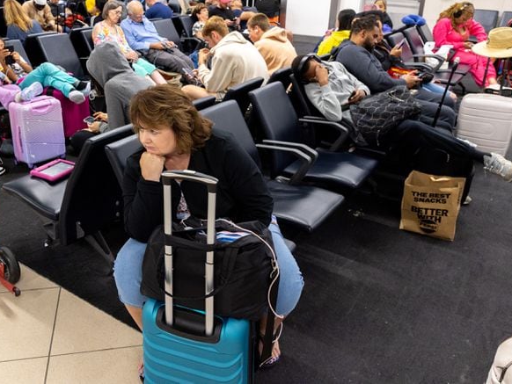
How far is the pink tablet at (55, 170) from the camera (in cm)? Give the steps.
Edge pixels: (32, 177), (71, 160)
Real size ~ 23.1 cm
Apparent size = sqrt((71 - 32)**2 + (177 - 160)**2) = 43 px
Focal length ~ 470 px
Distance from the camera = focal length * real size / apparent size = 470 * 23.1 / 43 = 252.5 cm
